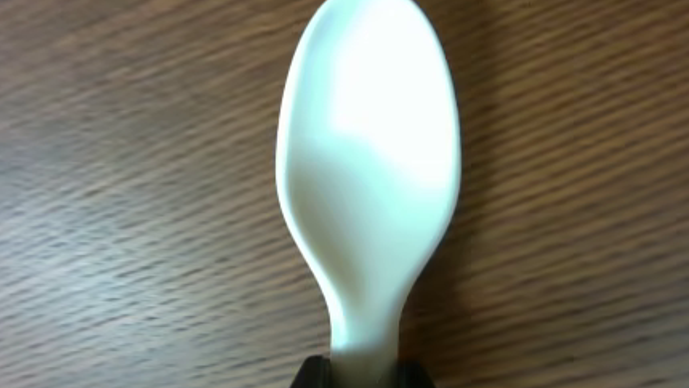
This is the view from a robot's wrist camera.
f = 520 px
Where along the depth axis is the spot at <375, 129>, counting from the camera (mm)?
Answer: 95 millimeters
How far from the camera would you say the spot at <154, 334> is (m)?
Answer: 0.122 meters
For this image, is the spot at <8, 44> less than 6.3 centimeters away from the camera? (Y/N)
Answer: N
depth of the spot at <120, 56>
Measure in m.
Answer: 0.123 meters
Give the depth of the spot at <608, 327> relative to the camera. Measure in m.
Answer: 0.097 meters
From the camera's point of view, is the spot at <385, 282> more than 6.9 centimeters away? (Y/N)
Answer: Y
